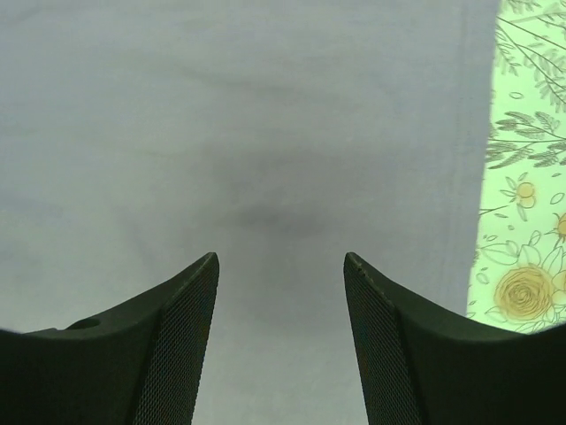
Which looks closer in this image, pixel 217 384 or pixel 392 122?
pixel 392 122

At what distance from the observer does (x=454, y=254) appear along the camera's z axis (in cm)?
23.6

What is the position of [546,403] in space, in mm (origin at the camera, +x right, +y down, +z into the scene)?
(30, 21, 39)

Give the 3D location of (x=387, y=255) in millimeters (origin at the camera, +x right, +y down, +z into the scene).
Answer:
(71, 27, 237)

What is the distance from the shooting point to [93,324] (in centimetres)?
7.5

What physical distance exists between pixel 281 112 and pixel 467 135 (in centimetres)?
12.2

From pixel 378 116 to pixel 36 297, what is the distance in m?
0.277

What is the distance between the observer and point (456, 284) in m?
0.239

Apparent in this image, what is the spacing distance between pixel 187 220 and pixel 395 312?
183mm

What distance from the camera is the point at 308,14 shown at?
0.220m

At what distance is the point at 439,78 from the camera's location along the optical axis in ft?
0.724

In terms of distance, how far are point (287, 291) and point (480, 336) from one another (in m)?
0.186

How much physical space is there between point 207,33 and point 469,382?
0.237m

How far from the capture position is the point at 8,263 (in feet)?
0.826

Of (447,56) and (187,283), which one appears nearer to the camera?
(187,283)

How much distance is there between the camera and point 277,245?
240 mm

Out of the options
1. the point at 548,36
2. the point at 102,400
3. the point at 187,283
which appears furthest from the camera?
the point at 548,36

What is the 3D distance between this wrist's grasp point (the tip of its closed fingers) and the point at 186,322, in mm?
56

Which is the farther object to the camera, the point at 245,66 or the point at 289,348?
the point at 289,348

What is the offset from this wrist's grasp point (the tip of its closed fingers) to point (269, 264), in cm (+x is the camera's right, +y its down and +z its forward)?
(-0.8, 1.4, 9.3)

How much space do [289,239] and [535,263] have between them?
16.8cm

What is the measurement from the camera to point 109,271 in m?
0.249

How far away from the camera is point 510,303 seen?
239 mm

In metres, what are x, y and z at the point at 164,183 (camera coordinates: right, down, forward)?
(-0.082, -0.022, 0.238)

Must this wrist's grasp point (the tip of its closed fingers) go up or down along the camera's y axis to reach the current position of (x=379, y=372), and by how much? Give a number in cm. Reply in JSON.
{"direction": "down", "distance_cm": 2.3}

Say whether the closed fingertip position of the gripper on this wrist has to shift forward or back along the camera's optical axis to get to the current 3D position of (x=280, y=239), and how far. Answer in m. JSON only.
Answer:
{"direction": "forward", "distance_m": 0.090}

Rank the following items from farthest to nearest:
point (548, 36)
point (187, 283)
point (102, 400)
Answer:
1. point (548, 36)
2. point (187, 283)
3. point (102, 400)
